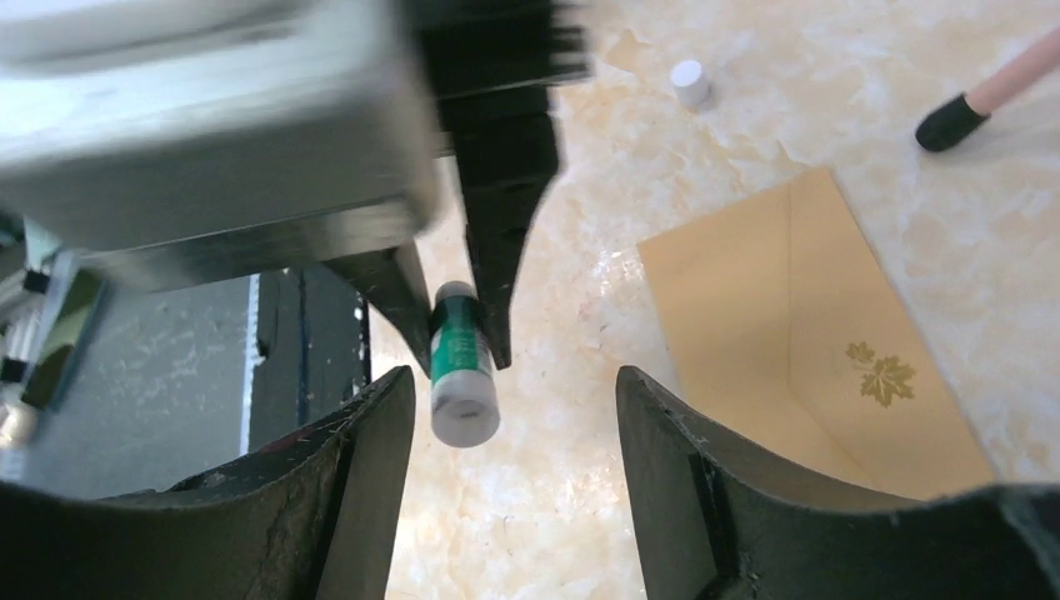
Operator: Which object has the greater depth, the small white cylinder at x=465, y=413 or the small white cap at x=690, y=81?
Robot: The small white cap.
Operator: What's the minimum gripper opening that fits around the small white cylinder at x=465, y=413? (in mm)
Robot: 18 mm.
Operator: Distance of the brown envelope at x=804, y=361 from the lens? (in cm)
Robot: 26.5 cm.
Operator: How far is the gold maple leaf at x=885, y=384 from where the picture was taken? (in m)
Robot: 0.246 m.
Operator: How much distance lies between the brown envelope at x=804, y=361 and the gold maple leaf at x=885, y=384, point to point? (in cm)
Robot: 3.5 cm.
